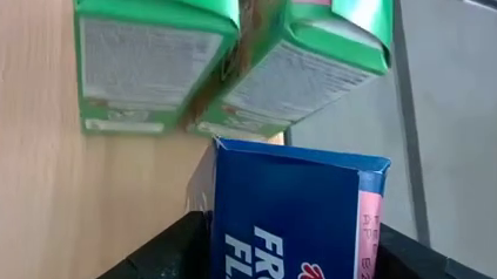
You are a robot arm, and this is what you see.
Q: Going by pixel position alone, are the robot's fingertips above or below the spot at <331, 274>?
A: above
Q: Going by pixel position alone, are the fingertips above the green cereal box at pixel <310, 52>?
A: no
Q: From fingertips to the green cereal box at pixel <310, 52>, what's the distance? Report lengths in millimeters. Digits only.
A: 55
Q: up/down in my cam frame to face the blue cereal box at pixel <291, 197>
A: up
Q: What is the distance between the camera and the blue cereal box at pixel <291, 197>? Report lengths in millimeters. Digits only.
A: 80
